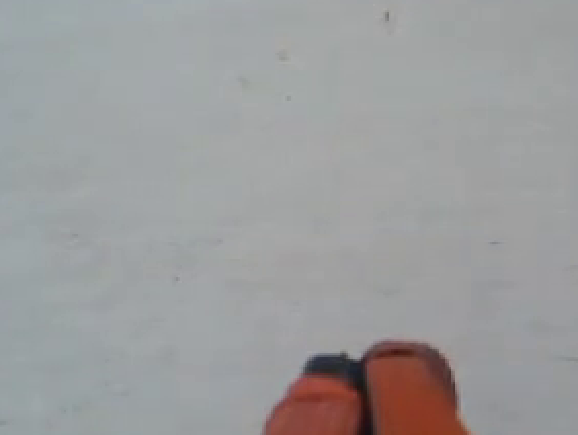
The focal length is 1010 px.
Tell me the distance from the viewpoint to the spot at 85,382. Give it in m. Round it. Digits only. 0.37
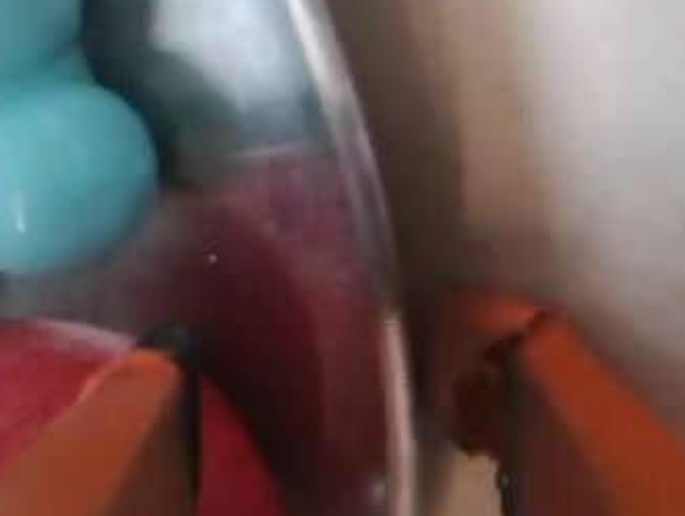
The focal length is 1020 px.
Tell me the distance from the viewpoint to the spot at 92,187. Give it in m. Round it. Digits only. 0.12
